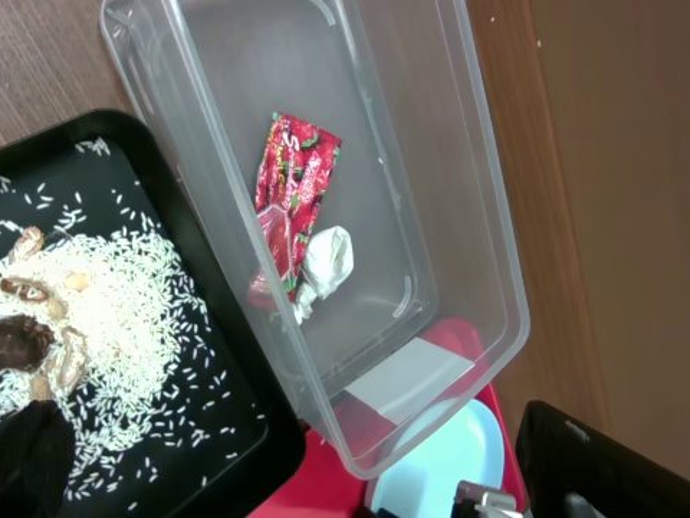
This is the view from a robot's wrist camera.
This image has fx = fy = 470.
> if the hand moves 0.2 m straight ahead, does it still fall short of the red wrapper at pixel [302, 146]
yep
> State the lateral offset of the red wrapper at pixel [302, 146] with respect to the gripper tips. Use m.
right 0.005 m
